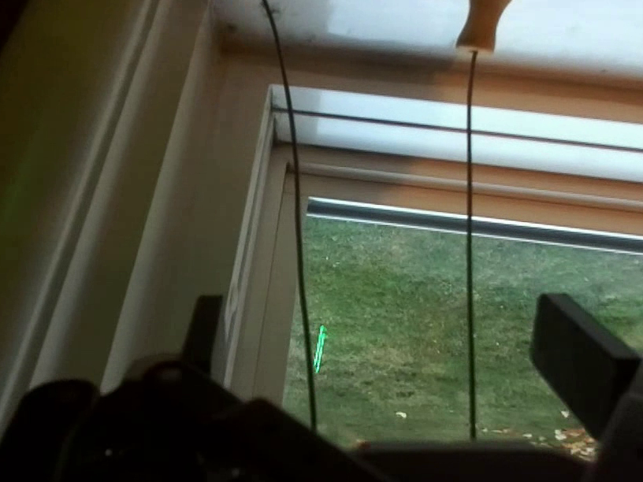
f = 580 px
Input: How far does the camera sit from the spot at (136, 327)? (Unit: inches)
Output: 8.2
Input: Work out how far the spot at (223, 167) is from the camera's viewpoint. (Unit: inches)
Output: 10.4
Input: how far between the spot at (136, 327) and the spot at (223, 167)
(Unit: inches)
Output: 3.5
